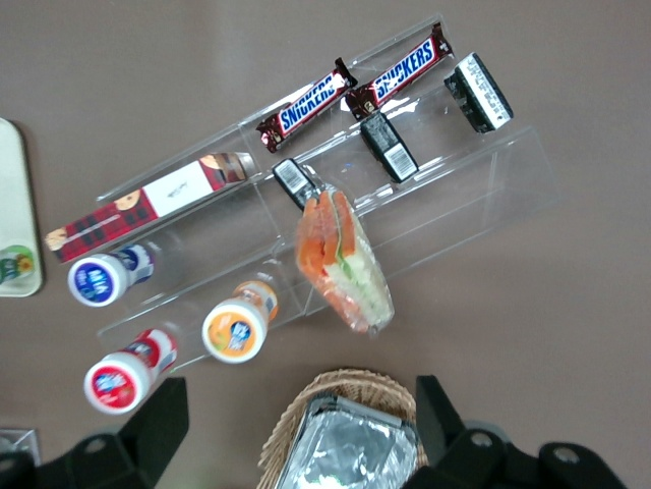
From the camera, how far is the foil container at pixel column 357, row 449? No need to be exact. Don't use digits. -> fifty-five centimetres
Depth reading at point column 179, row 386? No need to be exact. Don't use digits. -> fourteen centimetres
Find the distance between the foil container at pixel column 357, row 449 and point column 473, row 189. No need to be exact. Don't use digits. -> forty centimetres
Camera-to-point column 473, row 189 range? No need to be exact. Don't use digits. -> fifty-three centimetres
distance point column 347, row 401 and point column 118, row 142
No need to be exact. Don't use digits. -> forty-nine centimetres
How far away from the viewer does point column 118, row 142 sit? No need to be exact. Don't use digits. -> fifty-five centimetres
